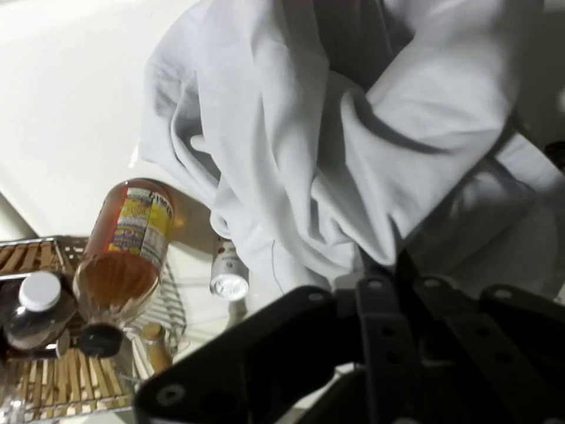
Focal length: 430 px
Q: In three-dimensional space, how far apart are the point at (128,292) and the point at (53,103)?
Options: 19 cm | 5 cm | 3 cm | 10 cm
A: 19 cm
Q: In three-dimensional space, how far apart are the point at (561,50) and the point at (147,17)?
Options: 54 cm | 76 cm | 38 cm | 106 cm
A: 38 cm
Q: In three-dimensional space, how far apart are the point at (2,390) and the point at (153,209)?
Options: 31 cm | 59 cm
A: 31 cm
